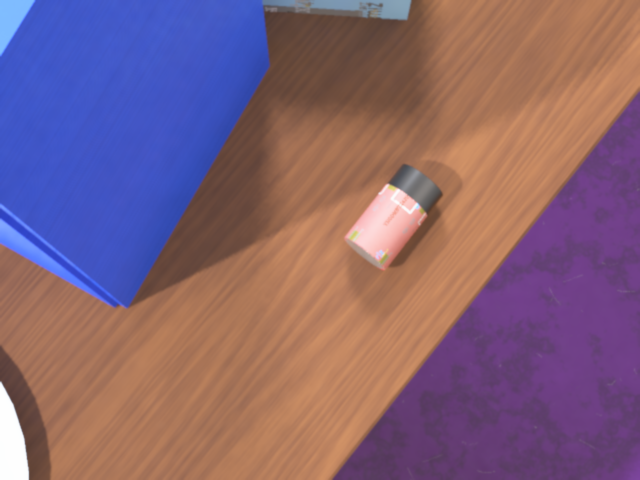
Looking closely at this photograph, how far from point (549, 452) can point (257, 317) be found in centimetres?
100.6

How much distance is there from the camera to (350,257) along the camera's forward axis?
895 mm

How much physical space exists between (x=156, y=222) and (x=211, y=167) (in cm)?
8.5

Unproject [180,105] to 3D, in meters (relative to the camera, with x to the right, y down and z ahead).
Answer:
(-0.073, -0.071, 0.730)

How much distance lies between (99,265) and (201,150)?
129 millimetres

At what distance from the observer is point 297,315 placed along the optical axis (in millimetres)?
889

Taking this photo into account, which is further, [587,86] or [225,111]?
[587,86]

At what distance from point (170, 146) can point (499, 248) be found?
0.25m

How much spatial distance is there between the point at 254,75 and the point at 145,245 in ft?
0.44

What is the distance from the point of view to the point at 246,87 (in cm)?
87.8

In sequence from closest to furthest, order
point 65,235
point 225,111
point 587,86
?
point 65,235, point 225,111, point 587,86

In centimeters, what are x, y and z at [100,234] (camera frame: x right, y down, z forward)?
(-11.3, -0.3, 71.2)

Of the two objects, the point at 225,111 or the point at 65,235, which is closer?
the point at 65,235

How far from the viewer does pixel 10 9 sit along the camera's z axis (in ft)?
1.48

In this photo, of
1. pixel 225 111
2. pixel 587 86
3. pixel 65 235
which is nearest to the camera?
pixel 65 235

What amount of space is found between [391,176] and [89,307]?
0.21 meters

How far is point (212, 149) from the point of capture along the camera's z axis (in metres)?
0.88

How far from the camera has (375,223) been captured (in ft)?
2.84

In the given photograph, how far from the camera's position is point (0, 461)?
33.79 inches

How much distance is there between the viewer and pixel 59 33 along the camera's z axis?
492 millimetres

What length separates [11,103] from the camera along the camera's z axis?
48.3 centimetres

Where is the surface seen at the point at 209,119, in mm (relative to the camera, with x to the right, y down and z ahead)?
(-65, -71, 821)
